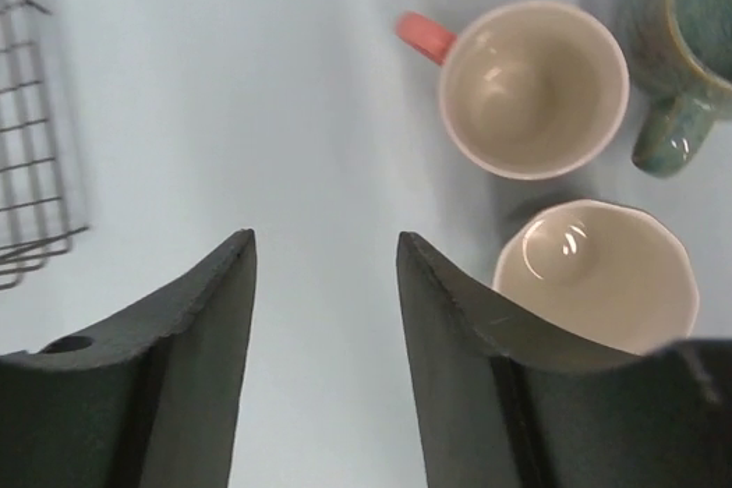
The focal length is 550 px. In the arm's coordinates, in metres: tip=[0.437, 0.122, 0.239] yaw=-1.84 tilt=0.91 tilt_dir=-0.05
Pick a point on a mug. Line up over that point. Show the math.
Mug: at (693, 29)
Spot straight below the gripper: (420, 202)
Offset right in the picture ~ 0.155 m
Offset up in the picture ~ 0.100 m
Picture right, in the arm's axes = (cos(yaw), sin(yaw)) = (cos(-1.84), sin(-1.84)) = (-0.266, -0.964)
Picture up, in the arm's axes = (-sin(yaw), cos(yaw)) = (0.964, -0.266)
Move = offset right * picture right + offset up * picture up = 0.155 * (-0.266, -0.964) + 0.100 * (0.964, -0.266) = (0.055, -0.176) m
Goal = tip + move = (0.437, 0.122) + (0.055, -0.176) = (0.492, -0.054) m
Distance to move = sqrt(0.055**2 + (-0.176)**2) = 0.184 m
Lined up before the move (within 0.02 m)? 0.184 >= 0.02, so no
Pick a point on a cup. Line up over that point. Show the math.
Cup: at (533, 89)
Spot straight below the gripper: (420, 202)
Offset right in the picture ~ 0.070 m
Offset up in the picture ~ 0.070 m
Picture right, in the arm's axes = (cos(yaw), sin(yaw)) = (cos(-1.84), sin(-1.84)) = (-0.266, -0.964)
Picture up, in the arm's axes = (-sin(yaw), cos(yaw)) = (0.964, -0.266)
Move = offset right * picture right + offset up * picture up = 0.070 * (-0.266, -0.964) + 0.070 * (0.964, -0.266) = (0.049, -0.086) m
Goal = tip + move = (0.437, 0.122) + (0.049, -0.086) = (0.486, 0.036) m
Distance to move = sqrt(0.049**2 + (-0.086)**2) = 0.099 m
Lined up before the move (within 0.02 m)? 0.099 >= 0.02, so no
